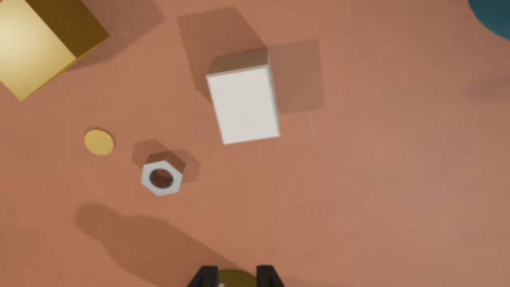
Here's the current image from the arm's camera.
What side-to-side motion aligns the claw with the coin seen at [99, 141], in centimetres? left 10.0 centimetres
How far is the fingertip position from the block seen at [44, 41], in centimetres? 14.1 centimetres
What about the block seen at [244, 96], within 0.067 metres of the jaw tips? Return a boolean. false
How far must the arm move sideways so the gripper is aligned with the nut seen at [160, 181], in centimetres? left 6.1 centimetres
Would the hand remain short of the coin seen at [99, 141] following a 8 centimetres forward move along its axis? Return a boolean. true
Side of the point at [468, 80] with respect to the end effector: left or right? right
